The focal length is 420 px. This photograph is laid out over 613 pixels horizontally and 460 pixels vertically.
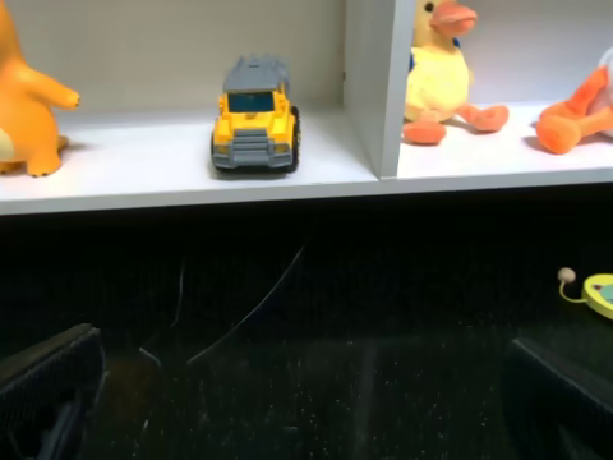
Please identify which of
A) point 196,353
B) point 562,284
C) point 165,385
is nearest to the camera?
point 165,385

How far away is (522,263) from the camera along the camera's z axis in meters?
0.368

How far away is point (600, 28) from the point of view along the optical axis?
1.364 feet

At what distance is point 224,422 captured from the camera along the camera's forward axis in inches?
9.59

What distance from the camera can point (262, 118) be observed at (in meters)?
0.280

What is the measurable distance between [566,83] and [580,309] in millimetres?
247

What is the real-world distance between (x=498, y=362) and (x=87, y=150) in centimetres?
36.7

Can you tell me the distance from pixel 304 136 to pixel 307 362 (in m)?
0.195

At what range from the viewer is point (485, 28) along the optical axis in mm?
405

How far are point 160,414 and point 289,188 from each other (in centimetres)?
16.9

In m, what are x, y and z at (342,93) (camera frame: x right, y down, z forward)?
(0.038, -0.147, 0.451)

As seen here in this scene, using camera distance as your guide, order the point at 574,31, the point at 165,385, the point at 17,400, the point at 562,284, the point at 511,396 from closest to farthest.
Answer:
the point at 17,400 < the point at 511,396 < the point at 165,385 < the point at 562,284 < the point at 574,31

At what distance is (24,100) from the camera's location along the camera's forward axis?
0.949ft

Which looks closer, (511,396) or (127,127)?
(511,396)

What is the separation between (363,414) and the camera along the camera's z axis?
0.249 meters

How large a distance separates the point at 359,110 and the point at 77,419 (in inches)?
12.44

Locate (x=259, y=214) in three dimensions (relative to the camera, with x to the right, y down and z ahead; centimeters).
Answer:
(-5.1, -1.7, 44.2)

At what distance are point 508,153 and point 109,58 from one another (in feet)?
1.277

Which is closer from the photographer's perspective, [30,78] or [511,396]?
[511,396]

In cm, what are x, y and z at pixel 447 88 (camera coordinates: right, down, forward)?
(11.5, -11.6, 34.8)

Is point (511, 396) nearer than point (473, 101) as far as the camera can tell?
Yes

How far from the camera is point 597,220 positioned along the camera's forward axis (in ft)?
1.390

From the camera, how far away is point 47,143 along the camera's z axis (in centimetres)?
30.9
